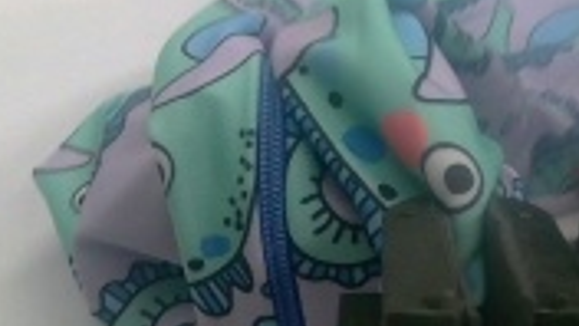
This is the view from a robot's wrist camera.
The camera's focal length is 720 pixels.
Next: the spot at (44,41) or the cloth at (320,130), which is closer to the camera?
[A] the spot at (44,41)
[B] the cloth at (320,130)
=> [B] the cloth at (320,130)
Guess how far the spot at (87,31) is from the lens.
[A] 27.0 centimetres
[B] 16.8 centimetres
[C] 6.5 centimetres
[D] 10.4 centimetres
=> [A] 27.0 centimetres
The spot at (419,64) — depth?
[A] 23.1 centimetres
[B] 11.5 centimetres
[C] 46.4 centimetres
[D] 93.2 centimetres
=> [B] 11.5 centimetres
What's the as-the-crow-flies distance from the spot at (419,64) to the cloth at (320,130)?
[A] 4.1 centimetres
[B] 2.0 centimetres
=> [B] 2.0 centimetres
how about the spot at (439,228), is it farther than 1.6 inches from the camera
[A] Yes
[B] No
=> [A] Yes
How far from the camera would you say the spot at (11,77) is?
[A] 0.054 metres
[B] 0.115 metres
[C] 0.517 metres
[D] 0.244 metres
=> [D] 0.244 metres
